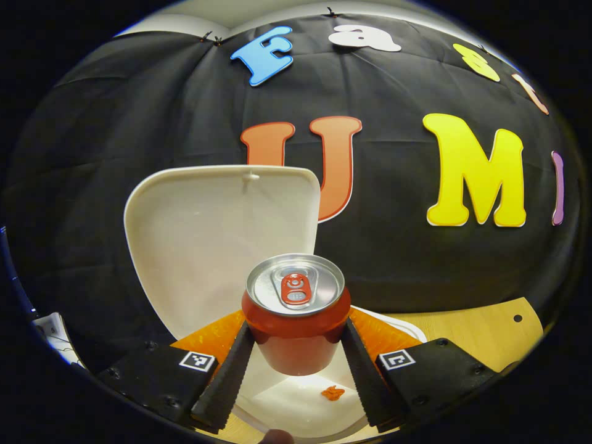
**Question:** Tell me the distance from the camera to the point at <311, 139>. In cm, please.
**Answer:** 41.3 centimeters, roughly.

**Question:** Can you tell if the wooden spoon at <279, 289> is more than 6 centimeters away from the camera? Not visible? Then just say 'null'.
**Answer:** null

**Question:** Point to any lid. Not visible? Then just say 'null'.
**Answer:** <216, 240>

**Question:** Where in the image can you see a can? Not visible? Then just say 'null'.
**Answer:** <296, 314>

